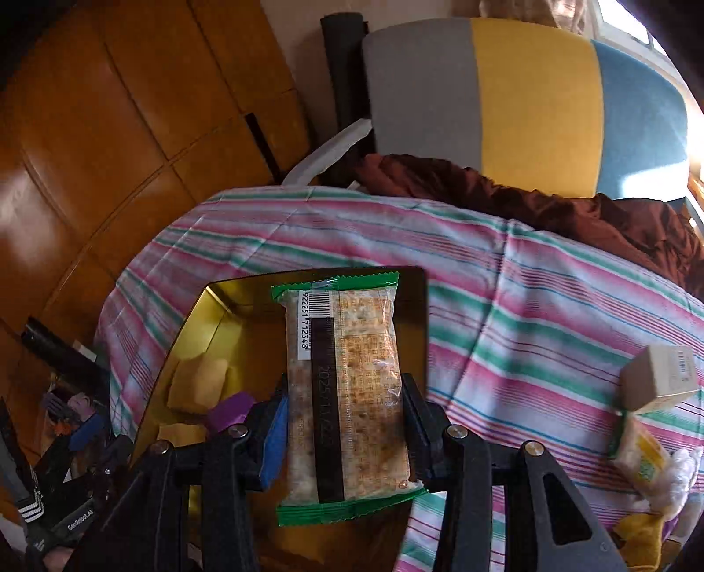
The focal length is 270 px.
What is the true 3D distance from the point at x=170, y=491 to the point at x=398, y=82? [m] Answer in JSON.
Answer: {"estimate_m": 0.959}
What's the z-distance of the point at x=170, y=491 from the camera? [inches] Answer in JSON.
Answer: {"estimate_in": 1.9}
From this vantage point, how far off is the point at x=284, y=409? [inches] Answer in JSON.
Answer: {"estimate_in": 3.7}
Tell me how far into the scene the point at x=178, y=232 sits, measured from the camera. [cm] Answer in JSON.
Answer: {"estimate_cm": 60.4}
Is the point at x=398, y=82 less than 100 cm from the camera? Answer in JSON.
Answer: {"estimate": true}
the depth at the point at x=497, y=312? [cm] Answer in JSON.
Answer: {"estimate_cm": 23.6}
